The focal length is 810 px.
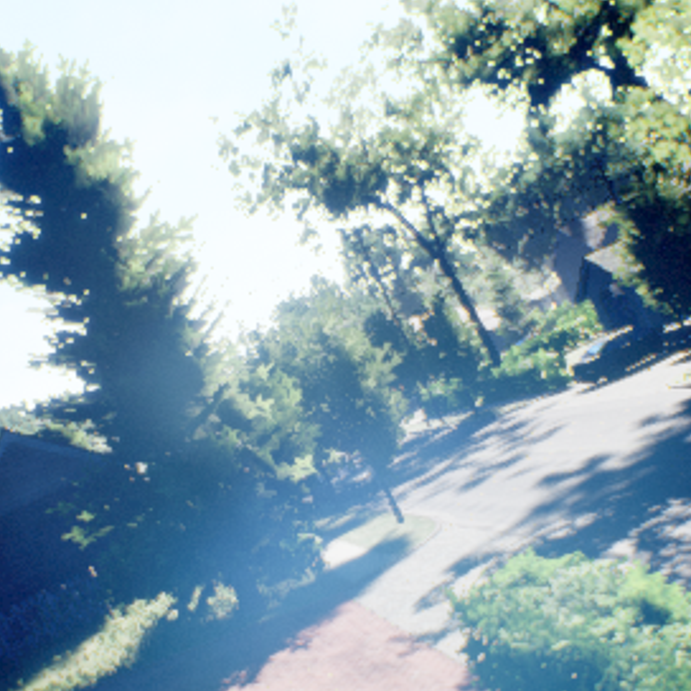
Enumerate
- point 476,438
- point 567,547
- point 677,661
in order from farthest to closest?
point 476,438, point 567,547, point 677,661

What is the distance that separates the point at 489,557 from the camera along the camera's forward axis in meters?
15.7

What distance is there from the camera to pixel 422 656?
39.5ft

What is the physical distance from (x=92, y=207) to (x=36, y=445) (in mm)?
7848

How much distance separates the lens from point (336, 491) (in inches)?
1195

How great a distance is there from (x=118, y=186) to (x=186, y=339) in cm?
383

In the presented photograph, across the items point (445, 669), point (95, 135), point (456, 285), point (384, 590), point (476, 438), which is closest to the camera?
point (445, 669)

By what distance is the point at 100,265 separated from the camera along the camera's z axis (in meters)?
17.8

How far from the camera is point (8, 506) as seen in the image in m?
22.9

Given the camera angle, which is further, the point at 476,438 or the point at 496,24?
the point at 476,438

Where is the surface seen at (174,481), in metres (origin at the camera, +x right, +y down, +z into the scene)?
(-3.71, 2.95, 17.03)

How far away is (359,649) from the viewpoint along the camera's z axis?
13383 millimetres

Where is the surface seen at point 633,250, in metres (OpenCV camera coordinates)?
(8.40, -2.68, 24.96)

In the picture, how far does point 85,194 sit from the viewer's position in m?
17.9

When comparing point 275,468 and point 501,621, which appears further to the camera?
point 275,468

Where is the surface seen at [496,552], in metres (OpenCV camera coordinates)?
(2.92, 4.10, 15.83)

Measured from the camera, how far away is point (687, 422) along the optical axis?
793 inches

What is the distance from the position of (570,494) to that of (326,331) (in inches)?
313

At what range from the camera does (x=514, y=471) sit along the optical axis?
2357 cm

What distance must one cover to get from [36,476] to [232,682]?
1216 centimetres

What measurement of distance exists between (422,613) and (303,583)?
23.4 feet

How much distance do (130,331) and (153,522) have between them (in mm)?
4149

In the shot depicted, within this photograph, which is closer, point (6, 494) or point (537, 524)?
point (537, 524)
